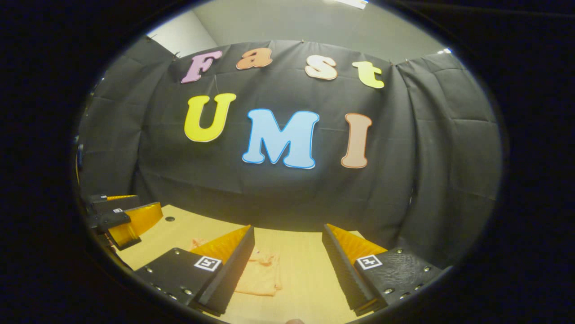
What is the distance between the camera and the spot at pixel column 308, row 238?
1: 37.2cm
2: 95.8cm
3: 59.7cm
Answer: 3
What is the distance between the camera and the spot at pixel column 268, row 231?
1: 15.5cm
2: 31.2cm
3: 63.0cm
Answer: 3
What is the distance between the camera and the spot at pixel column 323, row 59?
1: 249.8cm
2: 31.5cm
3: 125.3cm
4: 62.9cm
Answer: 4
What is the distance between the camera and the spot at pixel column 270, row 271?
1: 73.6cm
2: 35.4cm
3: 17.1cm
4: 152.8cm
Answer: 2
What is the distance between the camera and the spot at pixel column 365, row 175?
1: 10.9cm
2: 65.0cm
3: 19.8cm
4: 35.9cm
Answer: 2
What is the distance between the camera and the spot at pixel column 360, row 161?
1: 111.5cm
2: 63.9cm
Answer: 2
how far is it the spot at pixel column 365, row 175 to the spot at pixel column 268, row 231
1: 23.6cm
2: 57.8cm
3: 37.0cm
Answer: 2
